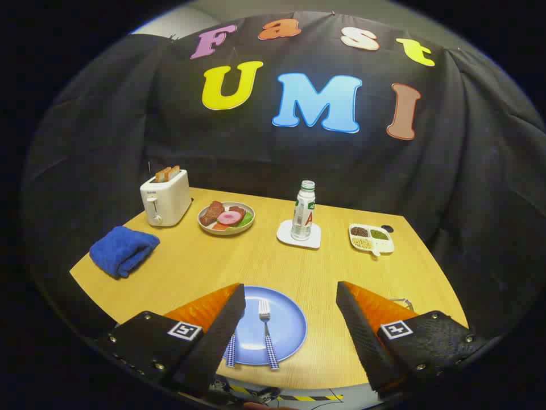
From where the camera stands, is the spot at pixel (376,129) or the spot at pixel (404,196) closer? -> The spot at pixel (376,129) is closest.
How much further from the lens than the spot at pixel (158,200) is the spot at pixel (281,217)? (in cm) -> Estimated 18.8 cm.
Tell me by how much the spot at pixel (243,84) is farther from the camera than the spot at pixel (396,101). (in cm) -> By about 11.8 cm.
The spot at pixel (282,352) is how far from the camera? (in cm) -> Close to 22.0 cm.
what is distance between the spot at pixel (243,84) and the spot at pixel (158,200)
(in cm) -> roughly 62.5 cm
